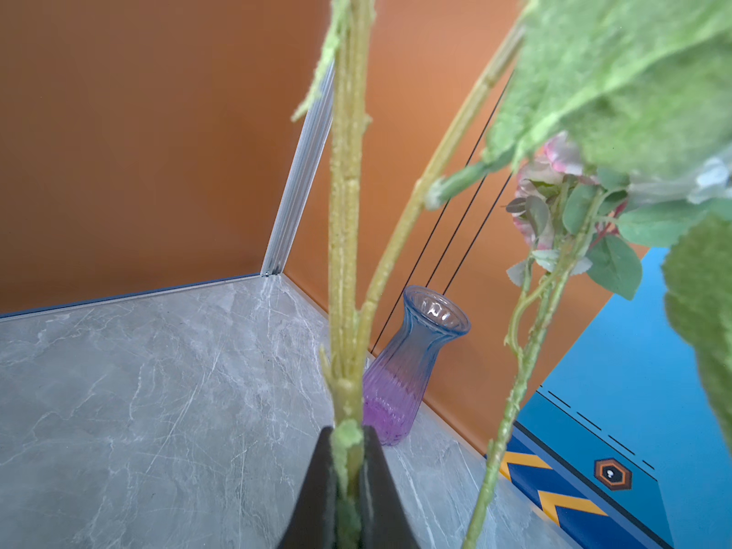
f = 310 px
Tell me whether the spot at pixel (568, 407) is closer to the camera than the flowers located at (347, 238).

no

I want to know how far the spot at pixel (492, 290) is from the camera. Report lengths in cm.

55.2 cm

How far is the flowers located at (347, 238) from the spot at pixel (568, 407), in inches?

22.9 in

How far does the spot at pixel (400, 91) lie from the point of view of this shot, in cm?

59.4 cm

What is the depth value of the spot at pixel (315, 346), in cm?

61.1 cm

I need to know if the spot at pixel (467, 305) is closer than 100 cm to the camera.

yes

